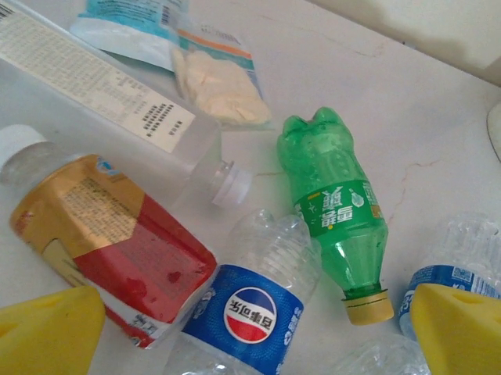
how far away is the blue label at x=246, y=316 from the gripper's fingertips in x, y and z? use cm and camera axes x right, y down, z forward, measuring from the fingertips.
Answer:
(-0.4, 2.9, 5.8)
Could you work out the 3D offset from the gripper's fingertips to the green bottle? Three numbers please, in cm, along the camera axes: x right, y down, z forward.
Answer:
(5.4, -3.0, 11.7)
